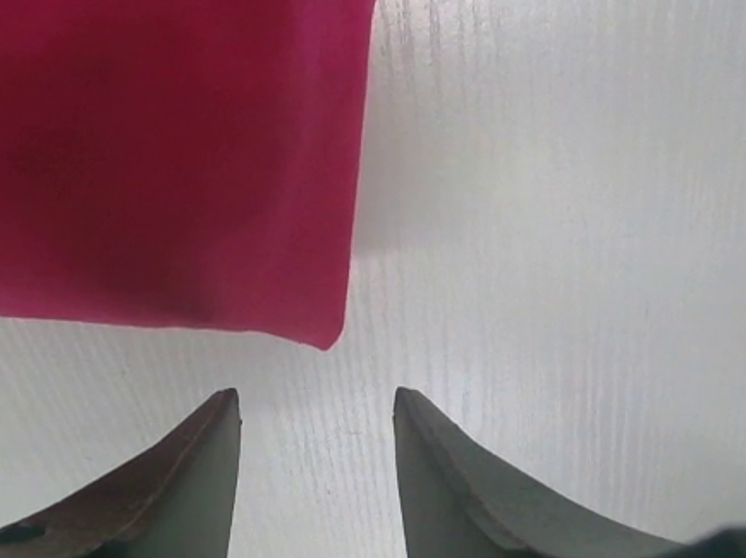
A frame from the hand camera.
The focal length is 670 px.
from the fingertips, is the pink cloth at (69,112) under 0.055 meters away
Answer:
no
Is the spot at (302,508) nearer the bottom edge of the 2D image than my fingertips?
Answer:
yes
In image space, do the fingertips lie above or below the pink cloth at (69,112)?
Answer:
below
